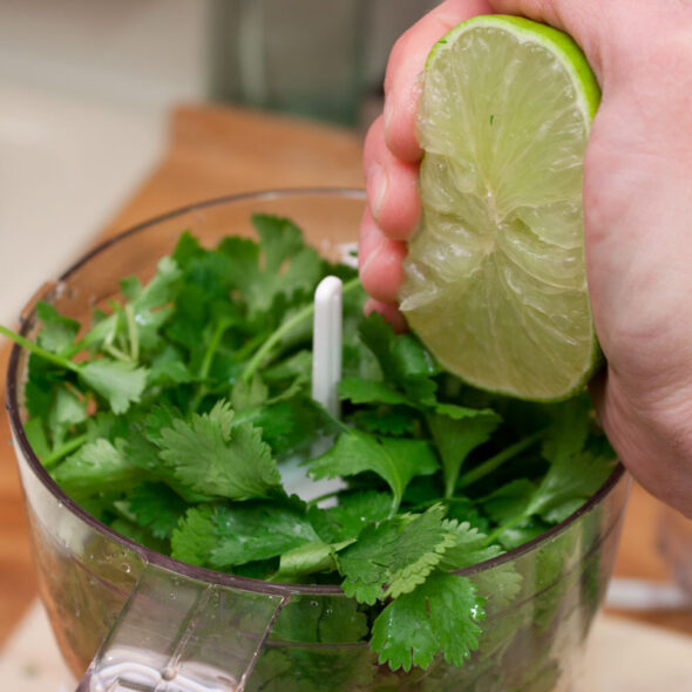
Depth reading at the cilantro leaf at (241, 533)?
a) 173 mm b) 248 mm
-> b) 248 mm
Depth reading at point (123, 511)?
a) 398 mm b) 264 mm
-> b) 264 mm
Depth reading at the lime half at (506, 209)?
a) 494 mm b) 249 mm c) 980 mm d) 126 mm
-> b) 249 mm
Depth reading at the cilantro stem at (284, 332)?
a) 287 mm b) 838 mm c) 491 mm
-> a) 287 mm
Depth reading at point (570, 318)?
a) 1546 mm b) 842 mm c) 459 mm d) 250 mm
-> d) 250 mm
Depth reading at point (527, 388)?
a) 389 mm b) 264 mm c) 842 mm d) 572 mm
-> b) 264 mm
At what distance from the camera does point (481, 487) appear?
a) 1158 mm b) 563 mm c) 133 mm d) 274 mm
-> d) 274 mm
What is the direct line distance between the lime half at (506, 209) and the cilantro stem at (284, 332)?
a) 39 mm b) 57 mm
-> b) 57 mm
